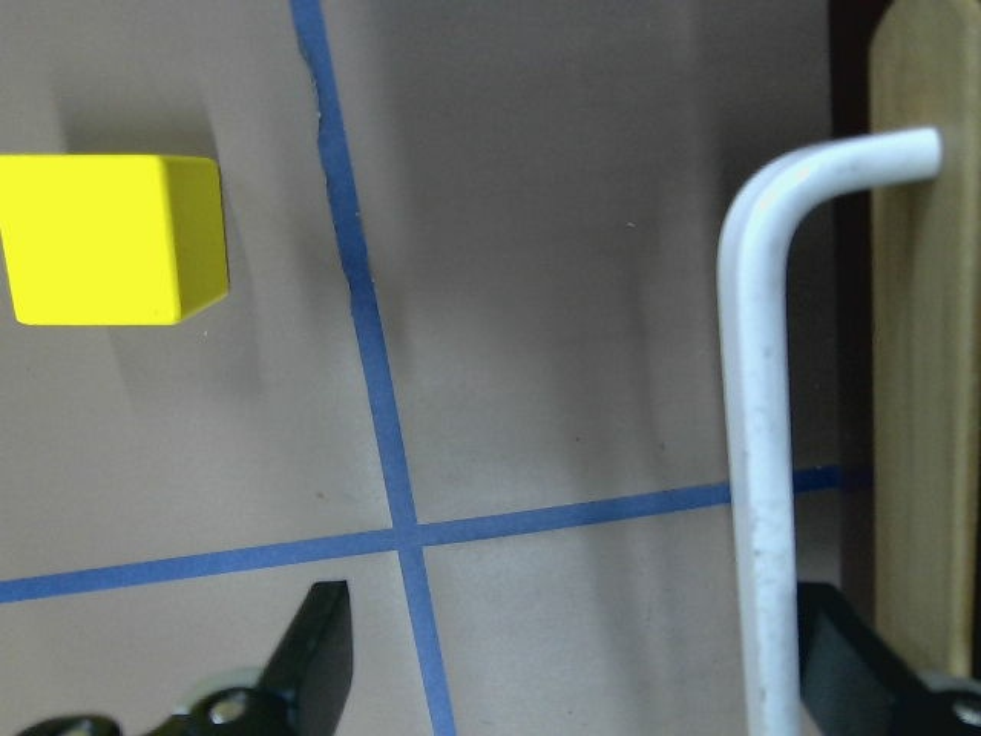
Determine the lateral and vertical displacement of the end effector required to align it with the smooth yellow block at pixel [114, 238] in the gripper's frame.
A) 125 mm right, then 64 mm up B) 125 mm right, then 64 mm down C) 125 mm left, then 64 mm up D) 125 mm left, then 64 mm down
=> C)
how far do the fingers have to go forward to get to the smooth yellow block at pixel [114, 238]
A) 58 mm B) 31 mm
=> A)
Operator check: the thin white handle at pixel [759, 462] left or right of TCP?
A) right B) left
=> A)
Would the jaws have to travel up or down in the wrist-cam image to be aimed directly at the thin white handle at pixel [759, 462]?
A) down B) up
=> B)
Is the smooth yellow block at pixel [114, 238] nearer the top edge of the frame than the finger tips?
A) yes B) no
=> A)
